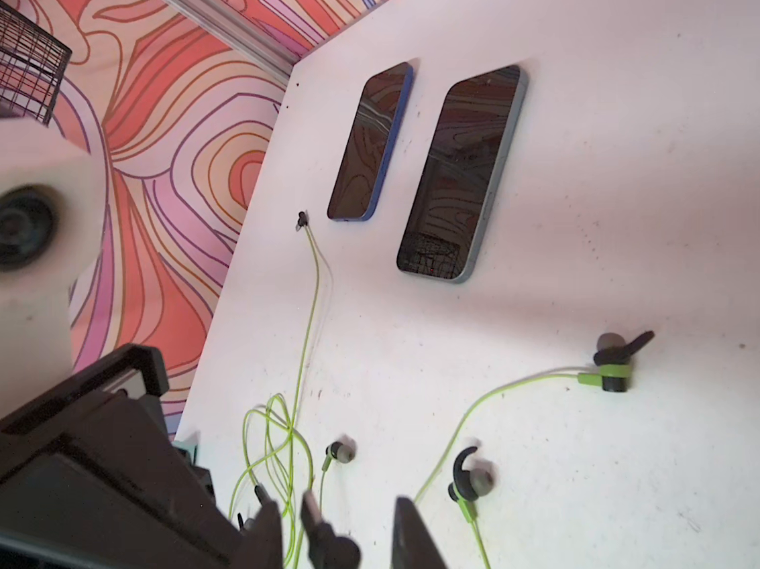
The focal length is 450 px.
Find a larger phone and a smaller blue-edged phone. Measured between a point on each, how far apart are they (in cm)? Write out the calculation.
Larger phone: at (463, 173), depth ≈ 32.8 cm
Smaller blue-edged phone: at (371, 141), depth ≈ 44.3 cm
Offset in the image plane ≈ 7.8 cm
Depth offset = 44.3 - 32.8 = 11.5 cm
Straight-line distance = √(offset in the image plane² + depth offset²) = √(7.8² + 11.5²) = 13.9 cm
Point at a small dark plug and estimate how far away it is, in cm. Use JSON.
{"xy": [331, 552], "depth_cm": 9.3}
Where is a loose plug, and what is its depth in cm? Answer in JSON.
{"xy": [304, 222], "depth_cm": 51.3}
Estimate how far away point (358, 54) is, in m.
0.55
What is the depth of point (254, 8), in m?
0.68
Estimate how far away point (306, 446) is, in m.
0.38
